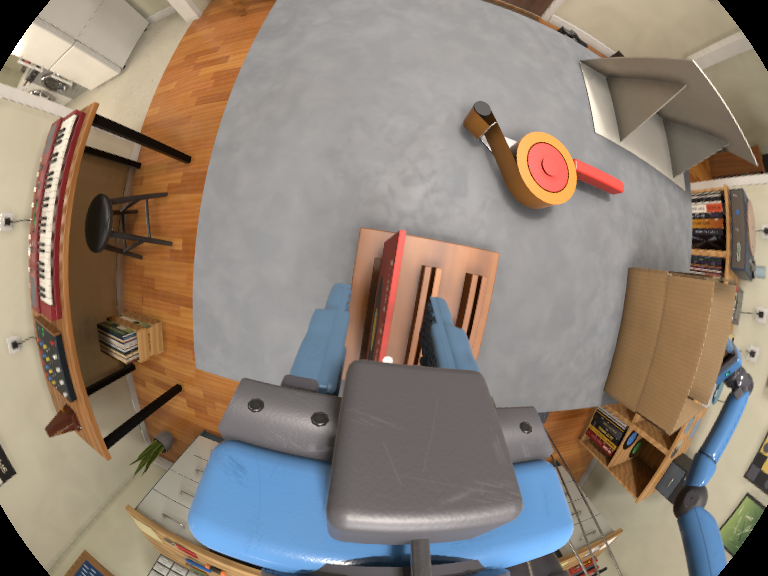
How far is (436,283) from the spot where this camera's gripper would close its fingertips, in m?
0.165

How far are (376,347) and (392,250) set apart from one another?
7.1 cm

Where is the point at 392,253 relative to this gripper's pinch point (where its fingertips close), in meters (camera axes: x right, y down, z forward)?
(0.004, -0.036, 0.019)

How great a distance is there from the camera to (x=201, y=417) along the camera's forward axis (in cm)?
131.3

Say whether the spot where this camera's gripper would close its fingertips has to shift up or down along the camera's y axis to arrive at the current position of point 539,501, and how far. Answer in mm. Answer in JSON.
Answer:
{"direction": "down", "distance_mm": 40}

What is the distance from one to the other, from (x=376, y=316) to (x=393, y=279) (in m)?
0.105

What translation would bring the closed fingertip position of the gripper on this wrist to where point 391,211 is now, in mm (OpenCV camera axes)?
(8, -117, 191)

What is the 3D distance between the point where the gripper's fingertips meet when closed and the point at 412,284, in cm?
18.5

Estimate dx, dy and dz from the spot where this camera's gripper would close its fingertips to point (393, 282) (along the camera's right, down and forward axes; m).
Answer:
(0.004, -0.016, -0.003)

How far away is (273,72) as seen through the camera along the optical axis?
31.1 cm

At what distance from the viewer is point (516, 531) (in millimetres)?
37

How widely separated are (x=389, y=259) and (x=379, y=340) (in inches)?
2.38

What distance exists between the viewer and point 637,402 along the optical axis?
29.8 cm

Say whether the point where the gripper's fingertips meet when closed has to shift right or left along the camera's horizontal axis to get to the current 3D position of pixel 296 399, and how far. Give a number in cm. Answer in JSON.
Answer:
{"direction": "left", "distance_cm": 2.6}

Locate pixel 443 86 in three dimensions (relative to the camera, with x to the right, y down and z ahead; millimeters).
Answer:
(93, -313, 323)

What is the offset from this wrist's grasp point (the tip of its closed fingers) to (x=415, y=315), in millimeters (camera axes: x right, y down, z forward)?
(37, 20, 165)

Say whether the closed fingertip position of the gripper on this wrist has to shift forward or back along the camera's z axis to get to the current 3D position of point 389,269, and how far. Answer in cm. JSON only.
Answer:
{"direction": "forward", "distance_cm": 2.4}

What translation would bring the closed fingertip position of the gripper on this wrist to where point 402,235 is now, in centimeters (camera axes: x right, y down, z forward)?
(0.9, -4.4, -0.7)

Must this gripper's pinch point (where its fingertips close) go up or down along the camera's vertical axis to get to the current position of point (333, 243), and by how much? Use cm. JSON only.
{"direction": "up", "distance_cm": 7.4}

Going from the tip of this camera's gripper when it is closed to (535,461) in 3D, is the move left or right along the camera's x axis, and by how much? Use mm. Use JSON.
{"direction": "right", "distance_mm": 41}
